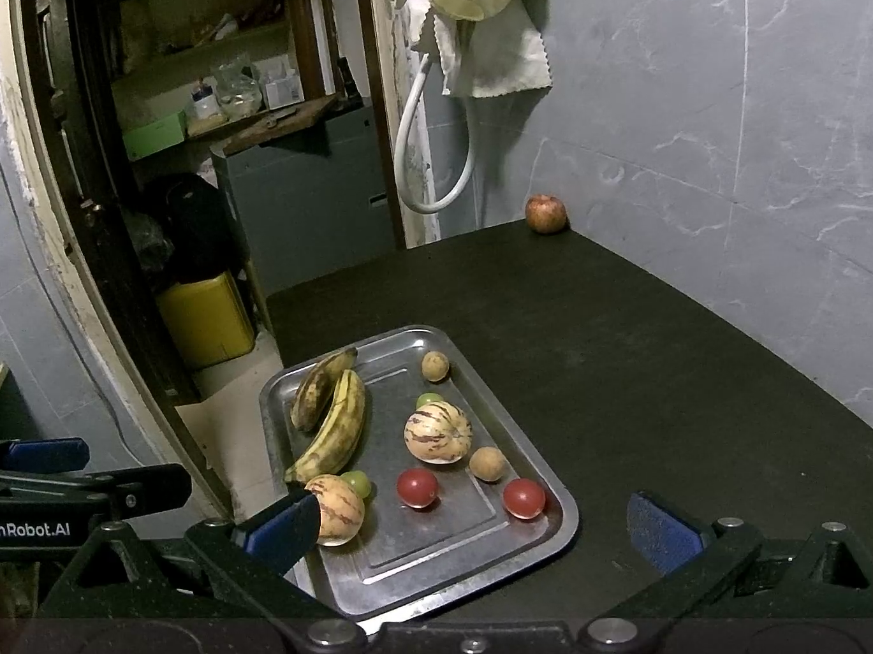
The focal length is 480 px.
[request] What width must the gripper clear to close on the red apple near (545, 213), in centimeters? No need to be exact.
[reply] 6 cm
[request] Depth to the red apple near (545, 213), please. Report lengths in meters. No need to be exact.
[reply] 0.69 m
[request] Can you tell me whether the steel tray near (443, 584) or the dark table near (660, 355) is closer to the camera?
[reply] the steel tray
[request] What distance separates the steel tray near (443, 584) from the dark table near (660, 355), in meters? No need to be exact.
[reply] 0.32 m
